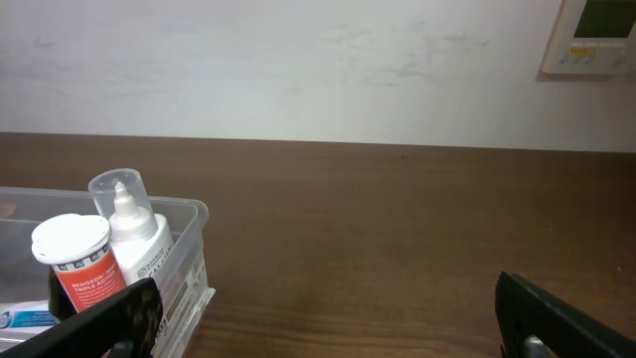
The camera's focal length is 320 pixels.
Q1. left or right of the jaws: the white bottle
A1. left

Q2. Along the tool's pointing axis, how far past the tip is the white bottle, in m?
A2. 0.108

